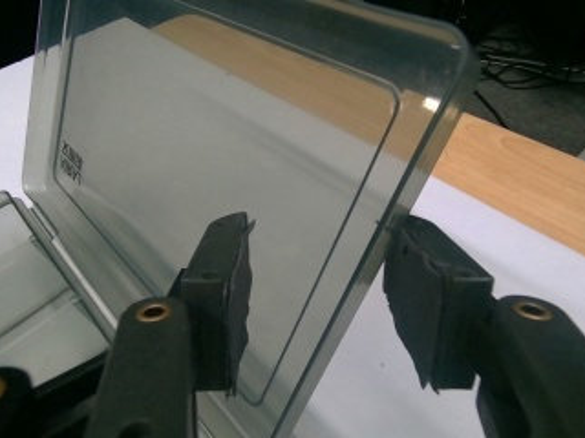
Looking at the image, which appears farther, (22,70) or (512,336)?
(22,70)

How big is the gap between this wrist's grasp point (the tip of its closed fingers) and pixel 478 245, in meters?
0.14

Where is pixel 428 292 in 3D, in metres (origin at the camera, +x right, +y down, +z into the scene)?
(0.026, 0.014, 0.077)

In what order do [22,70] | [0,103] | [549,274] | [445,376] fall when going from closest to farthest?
[445,376]
[549,274]
[0,103]
[22,70]

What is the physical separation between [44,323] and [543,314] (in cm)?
16.9

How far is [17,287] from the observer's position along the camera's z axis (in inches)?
7.52

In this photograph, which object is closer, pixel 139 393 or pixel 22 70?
pixel 139 393

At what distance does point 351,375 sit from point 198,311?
0.12m

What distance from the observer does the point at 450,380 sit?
3.05 inches

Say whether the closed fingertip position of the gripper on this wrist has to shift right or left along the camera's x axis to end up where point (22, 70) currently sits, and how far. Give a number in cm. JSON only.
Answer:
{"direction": "left", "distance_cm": 27.7}

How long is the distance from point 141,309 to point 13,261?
0.16 m

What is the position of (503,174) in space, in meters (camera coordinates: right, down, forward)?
(0.143, -0.030, 0.272)

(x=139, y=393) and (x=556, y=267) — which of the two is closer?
(x=139, y=393)

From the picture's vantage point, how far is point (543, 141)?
126.3cm

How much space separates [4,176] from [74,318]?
182 mm

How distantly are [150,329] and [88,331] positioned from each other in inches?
5.17

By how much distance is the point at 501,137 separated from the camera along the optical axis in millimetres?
296

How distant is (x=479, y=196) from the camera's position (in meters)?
0.26

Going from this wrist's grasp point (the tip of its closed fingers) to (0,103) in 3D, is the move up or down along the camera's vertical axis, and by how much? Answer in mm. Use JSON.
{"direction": "up", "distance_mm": 112}

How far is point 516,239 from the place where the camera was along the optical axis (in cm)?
21.5

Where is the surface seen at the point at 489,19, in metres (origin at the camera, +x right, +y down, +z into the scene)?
(0.769, -0.785, 1.565)

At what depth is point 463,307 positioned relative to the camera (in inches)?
2.82

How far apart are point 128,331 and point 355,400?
0.432ft

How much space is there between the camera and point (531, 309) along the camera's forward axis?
0.224ft

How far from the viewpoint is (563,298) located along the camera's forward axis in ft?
0.63

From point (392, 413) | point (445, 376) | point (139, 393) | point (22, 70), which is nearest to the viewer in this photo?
point (139, 393)

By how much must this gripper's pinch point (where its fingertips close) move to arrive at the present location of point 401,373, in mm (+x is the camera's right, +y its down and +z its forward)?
(42, 61, 62)
